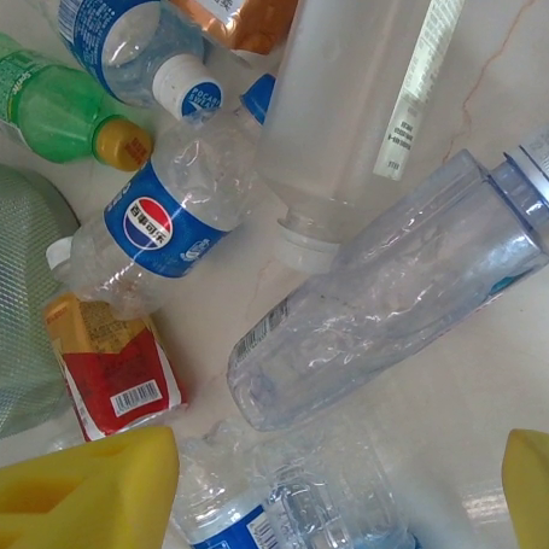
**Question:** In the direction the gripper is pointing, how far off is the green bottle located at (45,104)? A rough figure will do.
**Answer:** 0.23 m

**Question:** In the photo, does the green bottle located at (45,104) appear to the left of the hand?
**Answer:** yes

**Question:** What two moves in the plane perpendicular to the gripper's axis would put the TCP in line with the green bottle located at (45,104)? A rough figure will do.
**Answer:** left by 0.18 m, up by 0.04 m

